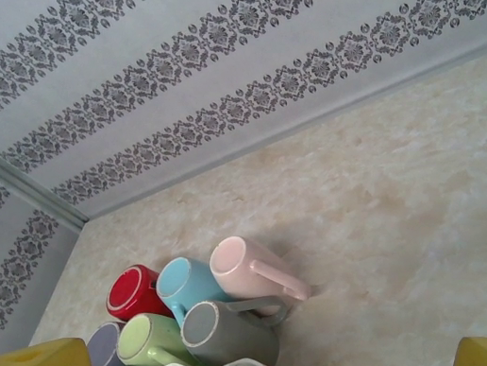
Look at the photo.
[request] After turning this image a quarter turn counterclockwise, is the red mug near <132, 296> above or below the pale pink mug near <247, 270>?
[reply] below
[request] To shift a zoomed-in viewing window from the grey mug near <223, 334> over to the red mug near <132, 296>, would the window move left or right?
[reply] left
